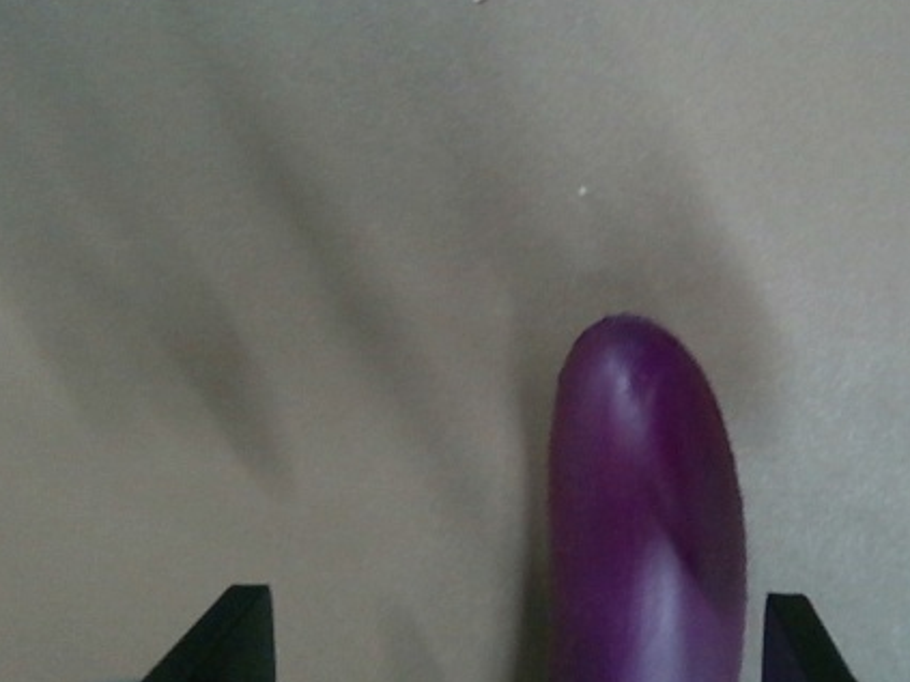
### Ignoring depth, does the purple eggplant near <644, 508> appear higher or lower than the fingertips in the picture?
The purple eggplant near <644, 508> is higher in the picture.

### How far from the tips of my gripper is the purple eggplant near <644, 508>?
The fingertips are 41 mm from the purple eggplant near <644, 508>.

